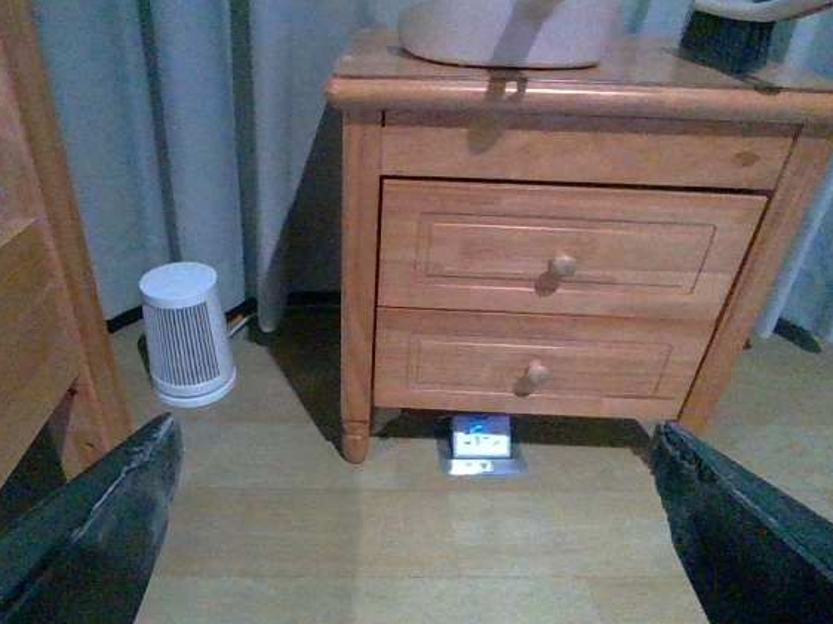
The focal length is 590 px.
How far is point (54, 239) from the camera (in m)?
0.510
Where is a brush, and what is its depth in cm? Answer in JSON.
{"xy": [727, 36], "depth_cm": 60.3}
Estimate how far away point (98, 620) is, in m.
0.074
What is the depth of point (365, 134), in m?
0.561
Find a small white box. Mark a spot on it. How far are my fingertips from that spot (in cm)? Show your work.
Where the fingertips would meet: pixel (414, 439), depth ≈ 10.2 cm
Small white box: pixel (479, 436), depth ≈ 79.4 cm
Forward = object depth - fingertip depth = 79.4 - 10.2 = 69.2 cm
Right of the fingertips ≈ 14.8 cm
Down from the fingertips ≈ 14.2 cm
Distance = √(forward² + right² + down²) = √(69.2² + 14.8² + 14.2²) = 72.2 cm
